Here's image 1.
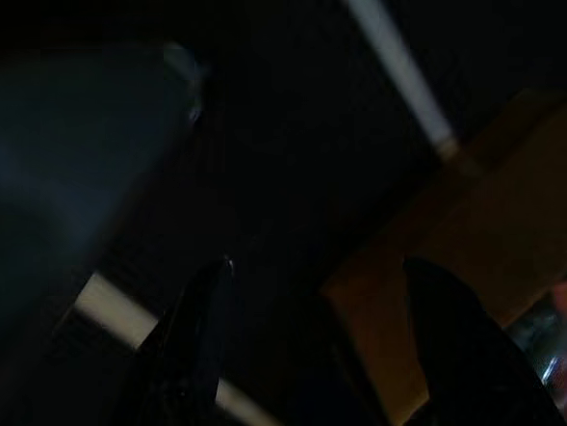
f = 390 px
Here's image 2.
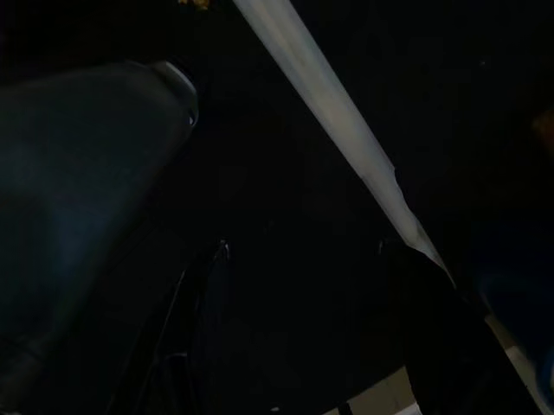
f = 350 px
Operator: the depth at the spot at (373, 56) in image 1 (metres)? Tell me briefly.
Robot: 0.60 m.
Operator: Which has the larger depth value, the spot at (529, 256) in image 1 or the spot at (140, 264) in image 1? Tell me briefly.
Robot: The more distant is the spot at (140, 264) in image 1.
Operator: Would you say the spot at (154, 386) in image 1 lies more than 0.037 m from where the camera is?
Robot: Yes.
